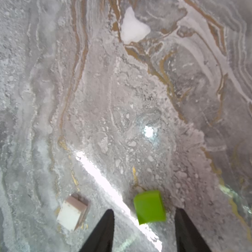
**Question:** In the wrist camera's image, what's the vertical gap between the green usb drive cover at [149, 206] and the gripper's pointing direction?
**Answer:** 0.003 m up

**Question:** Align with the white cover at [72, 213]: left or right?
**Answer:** Left

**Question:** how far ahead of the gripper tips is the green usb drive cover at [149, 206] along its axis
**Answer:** 0.006 m

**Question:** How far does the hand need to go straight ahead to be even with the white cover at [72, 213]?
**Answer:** 0.010 m

